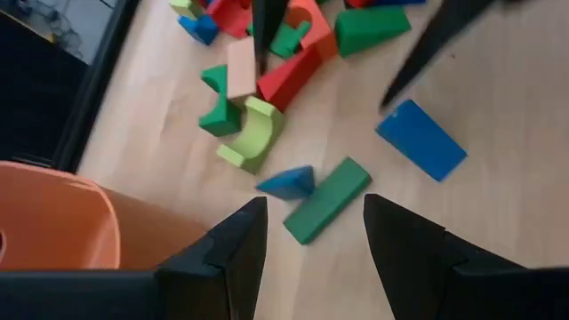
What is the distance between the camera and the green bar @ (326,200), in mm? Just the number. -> 224
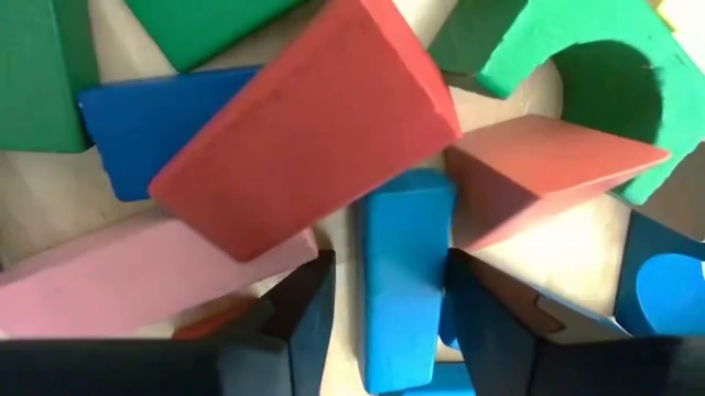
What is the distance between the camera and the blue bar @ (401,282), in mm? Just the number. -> 102
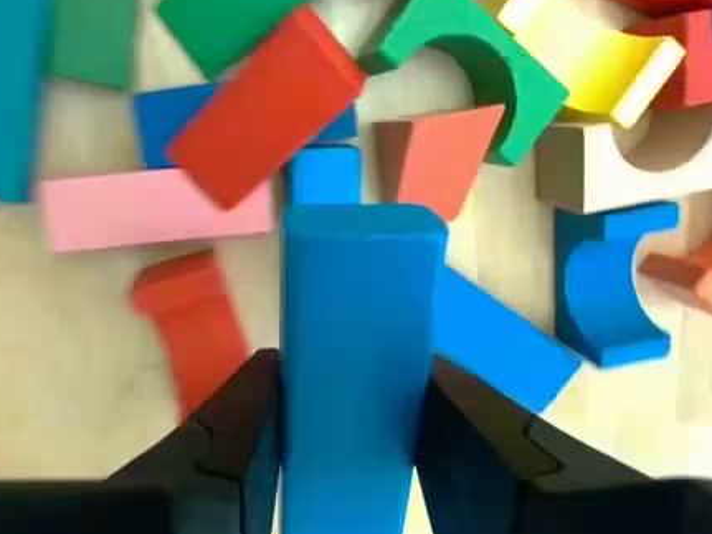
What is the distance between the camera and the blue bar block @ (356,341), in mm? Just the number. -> 85
